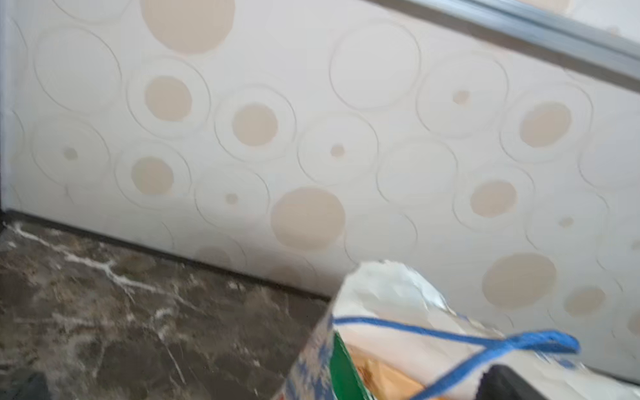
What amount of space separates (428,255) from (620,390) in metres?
0.309

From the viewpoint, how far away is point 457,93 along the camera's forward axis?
20.97 inches

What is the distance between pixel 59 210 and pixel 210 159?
0.236 meters

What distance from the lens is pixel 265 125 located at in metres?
0.536

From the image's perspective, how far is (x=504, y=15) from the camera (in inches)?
17.84

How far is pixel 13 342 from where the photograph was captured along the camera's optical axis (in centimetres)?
43.1

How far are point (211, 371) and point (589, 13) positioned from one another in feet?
1.808

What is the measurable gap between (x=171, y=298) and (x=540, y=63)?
51.3cm

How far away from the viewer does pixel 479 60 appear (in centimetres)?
51.0

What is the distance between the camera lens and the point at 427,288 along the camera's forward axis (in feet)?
1.163

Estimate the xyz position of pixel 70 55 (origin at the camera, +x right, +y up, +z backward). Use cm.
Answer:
(-29.4, 15.8, -45.9)

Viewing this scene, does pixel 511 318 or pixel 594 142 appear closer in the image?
pixel 594 142

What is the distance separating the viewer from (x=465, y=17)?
0.448m

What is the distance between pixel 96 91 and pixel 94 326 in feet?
0.849

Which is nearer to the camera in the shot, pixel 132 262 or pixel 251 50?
pixel 251 50

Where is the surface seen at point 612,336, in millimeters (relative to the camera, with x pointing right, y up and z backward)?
(455, -195, -789)

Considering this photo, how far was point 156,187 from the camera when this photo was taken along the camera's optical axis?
1.878 ft

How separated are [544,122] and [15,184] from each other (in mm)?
694

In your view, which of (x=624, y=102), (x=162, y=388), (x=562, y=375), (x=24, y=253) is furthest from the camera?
(x=624, y=102)

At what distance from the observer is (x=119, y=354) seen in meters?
0.472

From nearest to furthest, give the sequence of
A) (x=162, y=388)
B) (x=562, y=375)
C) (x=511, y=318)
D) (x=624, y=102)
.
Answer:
(x=562, y=375), (x=162, y=388), (x=624, y=102), (x=511, y=318)

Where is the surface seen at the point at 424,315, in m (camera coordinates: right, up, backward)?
(0.073, -0.077, -0.343)
